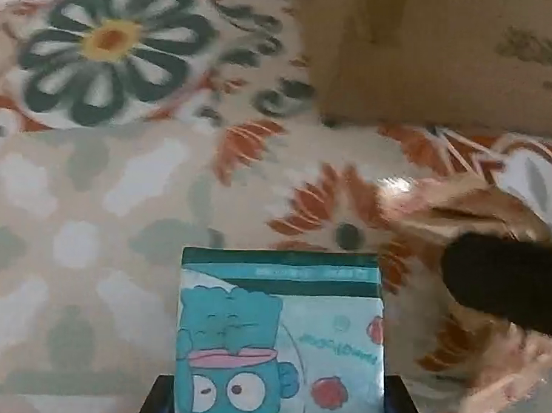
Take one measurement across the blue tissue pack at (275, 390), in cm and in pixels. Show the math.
Real size ≈ 5.0 cm
Edges: (174, 390), (382, 390)
Size in the image = 382 - 174 = 208 px
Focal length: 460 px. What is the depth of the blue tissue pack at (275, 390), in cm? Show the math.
Depth = focal length * real size / size in the image = 460 * 5.0 / 208 = 11.1 cm
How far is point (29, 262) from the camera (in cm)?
14.1
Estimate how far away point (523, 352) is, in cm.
12.6
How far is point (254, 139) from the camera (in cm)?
16.5
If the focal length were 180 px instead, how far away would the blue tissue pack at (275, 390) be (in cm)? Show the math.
Depth = focal length * real size / size in the image = 180 * 5.0 / 208 = 4.3 cm
